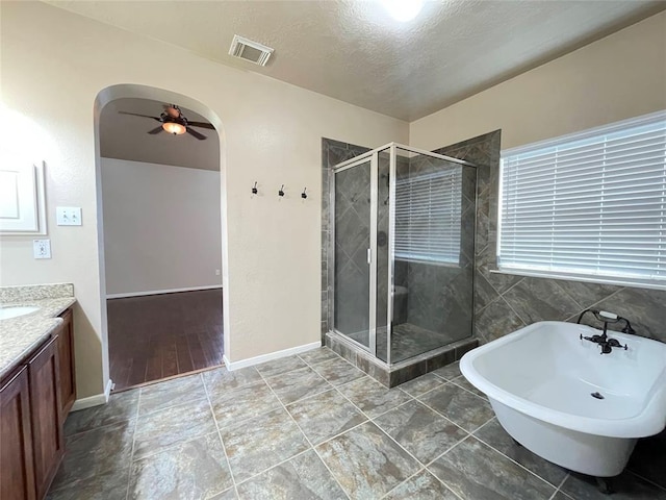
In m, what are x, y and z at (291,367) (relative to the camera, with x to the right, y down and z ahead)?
(-0.40, 1.14, 2.52)

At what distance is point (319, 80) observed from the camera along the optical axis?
8.35 ft

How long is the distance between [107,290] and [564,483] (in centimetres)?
718

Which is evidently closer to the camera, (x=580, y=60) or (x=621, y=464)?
(x=621, y=464)

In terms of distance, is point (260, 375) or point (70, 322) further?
point (260, 375)

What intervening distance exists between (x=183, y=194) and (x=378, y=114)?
5004mm

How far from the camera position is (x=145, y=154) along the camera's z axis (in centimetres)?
520

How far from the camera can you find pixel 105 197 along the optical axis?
537 centimetres

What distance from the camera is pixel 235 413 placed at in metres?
1.88

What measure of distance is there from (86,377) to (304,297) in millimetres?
1801

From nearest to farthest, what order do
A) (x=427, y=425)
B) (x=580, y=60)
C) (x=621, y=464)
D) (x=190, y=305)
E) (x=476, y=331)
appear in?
(x=621, y=464) < (x=427, y=425) < (x=580, y=60) < (x=476, y=331) < (x=190, y=305)

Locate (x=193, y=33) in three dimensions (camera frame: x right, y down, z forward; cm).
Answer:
(-105, -162, 195)

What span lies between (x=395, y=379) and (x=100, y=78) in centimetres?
322

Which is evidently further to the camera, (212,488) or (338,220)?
(338,220)

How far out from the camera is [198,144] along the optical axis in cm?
475

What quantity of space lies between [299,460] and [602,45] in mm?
3564

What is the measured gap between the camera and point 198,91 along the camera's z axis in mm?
2199

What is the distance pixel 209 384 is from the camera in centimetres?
222

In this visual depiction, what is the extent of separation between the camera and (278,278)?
2.66 metres

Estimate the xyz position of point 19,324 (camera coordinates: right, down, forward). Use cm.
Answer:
(-149, 35, 124)

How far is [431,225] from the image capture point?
9.74 feet

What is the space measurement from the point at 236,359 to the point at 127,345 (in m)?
1.57

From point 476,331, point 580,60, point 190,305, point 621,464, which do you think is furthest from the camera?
point 190,305
